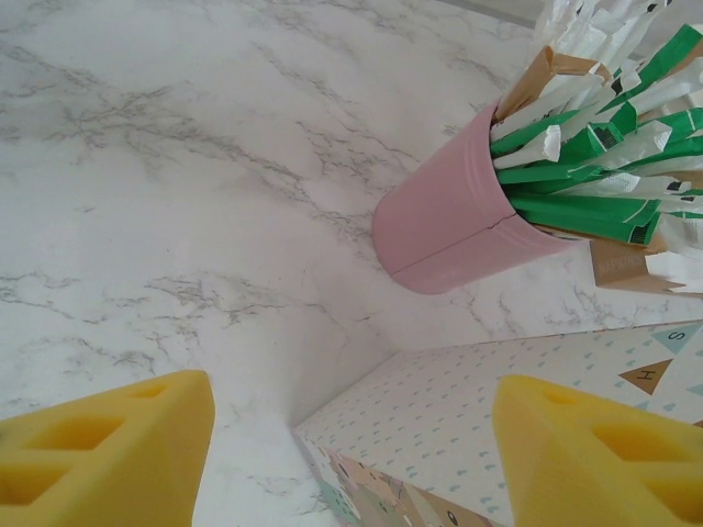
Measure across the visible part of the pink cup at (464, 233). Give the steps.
Real size ≈ 9.2 cm
Edge pixels: (427, 161), (487, 276)
Size in the image = sqrt((487 - 427)^2 + (276 - 161)^2) = 130 px
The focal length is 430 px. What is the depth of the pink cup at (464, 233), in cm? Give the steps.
Distance from the camera = focal length * real size / size in the image = 430 * 9.2 / 130 = 30.4 cm
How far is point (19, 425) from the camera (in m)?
0.068
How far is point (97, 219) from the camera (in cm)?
29.8
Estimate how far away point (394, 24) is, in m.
0.446
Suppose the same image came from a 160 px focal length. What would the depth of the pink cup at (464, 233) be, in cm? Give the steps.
Distance from the camera = focal length * real size / size in the image = 160 * 9.2 / 130 = 11.3 cm
